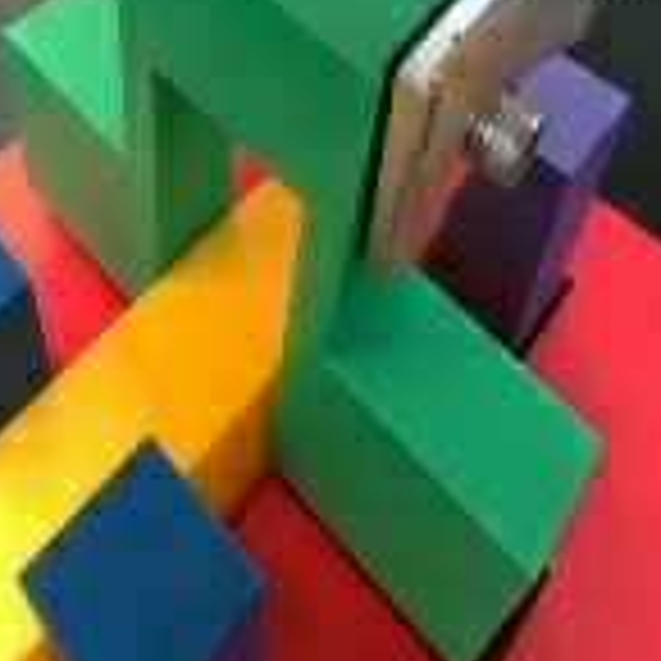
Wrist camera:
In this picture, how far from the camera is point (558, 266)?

About 21.3 cm.

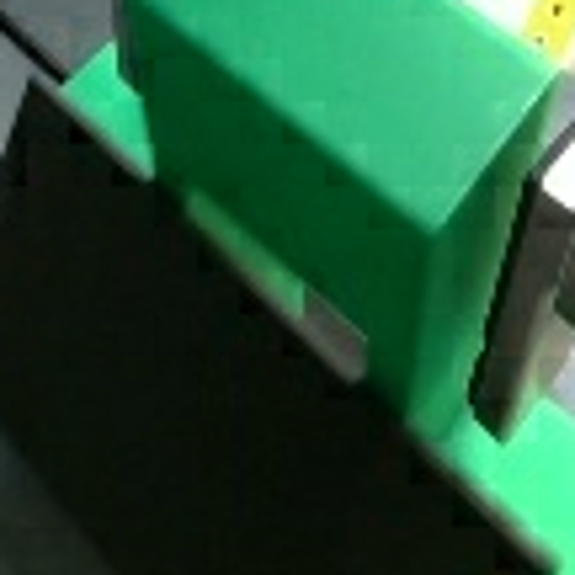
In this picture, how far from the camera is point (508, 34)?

About 12.2 cm.

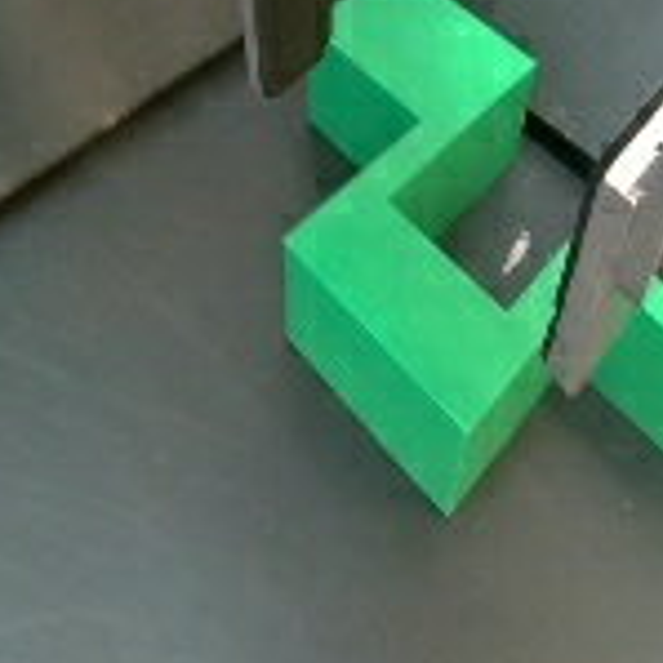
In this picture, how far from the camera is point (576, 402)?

About 19.4 cm.

